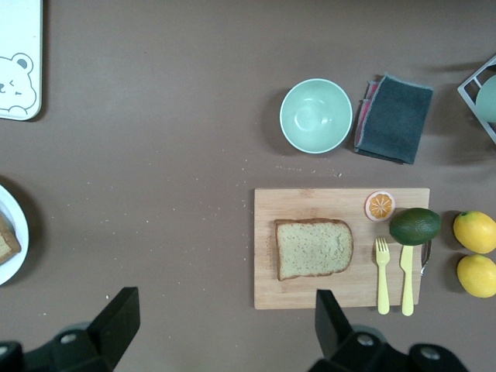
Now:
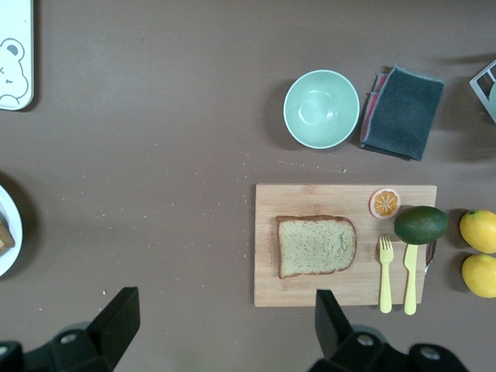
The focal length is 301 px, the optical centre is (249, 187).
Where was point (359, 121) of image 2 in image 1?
[353, 127]
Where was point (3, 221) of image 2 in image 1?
[10, 227]
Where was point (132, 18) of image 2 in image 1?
[135, 32]
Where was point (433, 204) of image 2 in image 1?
[426, 206]
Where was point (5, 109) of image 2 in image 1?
[14, 119]
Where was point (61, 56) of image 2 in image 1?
[68, 68]
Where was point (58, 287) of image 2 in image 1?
[62, 292]
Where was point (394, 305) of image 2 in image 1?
[391, 306]
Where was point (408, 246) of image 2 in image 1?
[404, 247]
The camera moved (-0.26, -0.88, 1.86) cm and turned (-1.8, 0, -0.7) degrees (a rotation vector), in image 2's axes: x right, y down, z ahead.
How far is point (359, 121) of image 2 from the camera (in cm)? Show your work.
Match in image 1: (353, 127)
Lens distortion: small
With the camera's turn undone = (353, 127) rotated by (1.8, 0, 0.7) degrees = (354, 118)
Shift in x = 354 − 359 = -5 px, too small to triangulate
Depth by eye ≈ 52.8 cm
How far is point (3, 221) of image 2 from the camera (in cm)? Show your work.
Match in image 1: (10, 227)
Lens distortion: small
With the camera's turn undone = (10, 227) rotated by (1.8, 0, 0.7) degrees = (10, 215)
Shift in x = 10 − 3 = 7 px, too small to triangulate
Depth by eye ≈ 52.0 cm
